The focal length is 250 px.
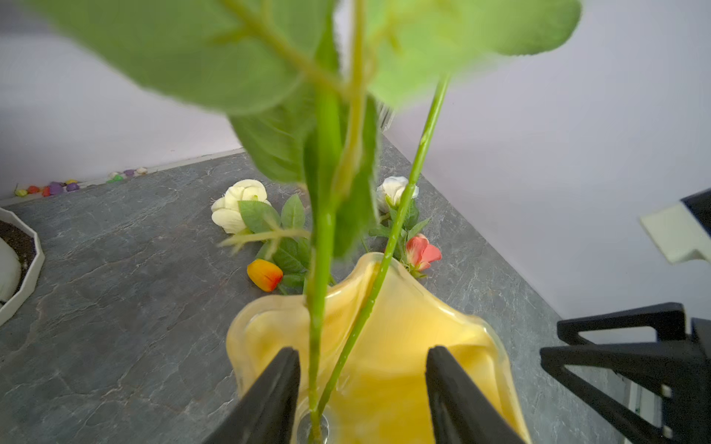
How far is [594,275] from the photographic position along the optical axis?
1.447 feet

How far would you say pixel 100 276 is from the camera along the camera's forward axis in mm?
286

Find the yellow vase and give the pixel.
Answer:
[404,326]

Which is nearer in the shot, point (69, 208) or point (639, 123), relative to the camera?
point (69, 208)

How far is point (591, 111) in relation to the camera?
38.1 cm

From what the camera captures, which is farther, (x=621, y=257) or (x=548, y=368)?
(x=621, y=257)

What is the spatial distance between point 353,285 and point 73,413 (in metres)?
0.301

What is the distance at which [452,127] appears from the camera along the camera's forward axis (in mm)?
540

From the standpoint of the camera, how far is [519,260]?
515mm

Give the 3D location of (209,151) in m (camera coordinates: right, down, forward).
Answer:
(-0.265, -0.112, 0.441)

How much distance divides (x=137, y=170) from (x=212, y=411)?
0.338 metres

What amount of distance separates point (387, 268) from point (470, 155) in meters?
0.477

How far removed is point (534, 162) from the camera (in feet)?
1.472

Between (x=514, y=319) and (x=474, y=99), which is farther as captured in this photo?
(x=474, y=99)

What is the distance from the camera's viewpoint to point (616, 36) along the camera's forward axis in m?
0.344

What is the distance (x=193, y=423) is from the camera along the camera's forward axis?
24.1 centimetres

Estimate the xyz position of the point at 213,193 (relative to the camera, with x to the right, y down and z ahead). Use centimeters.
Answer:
(-23.0, -3.8, 39.4)

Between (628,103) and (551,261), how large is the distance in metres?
0.261
